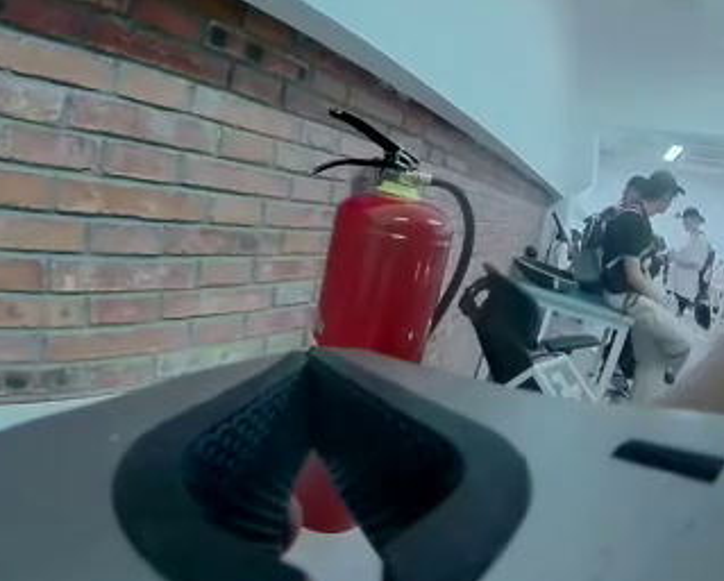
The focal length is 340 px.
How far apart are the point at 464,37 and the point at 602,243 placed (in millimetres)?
1910

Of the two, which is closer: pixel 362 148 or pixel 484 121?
pixel 362 148

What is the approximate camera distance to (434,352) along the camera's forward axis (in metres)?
1.660

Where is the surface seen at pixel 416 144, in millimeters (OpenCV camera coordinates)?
(176, -434, 977)

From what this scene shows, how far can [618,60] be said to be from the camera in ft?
8.049

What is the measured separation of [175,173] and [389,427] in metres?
0.526

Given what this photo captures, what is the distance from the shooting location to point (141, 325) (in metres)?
0.520

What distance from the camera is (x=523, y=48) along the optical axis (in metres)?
1.173

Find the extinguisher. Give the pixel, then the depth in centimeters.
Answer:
(380, 271), 35.1 centimeters

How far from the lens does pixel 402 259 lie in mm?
345

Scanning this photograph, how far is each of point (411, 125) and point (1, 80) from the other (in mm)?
960

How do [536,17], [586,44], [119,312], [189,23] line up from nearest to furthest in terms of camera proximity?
[189,23], [119,312], [536,17], [586,44]

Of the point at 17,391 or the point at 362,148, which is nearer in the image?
the point at 17,391

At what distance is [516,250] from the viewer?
2384mm

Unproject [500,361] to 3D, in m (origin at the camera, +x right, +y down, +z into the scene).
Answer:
(0.357, 0.195, 0.915)

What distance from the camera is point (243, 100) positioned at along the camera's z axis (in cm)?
50.8

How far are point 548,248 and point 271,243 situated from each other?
324.3 centimetres

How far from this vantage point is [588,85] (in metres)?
2.778
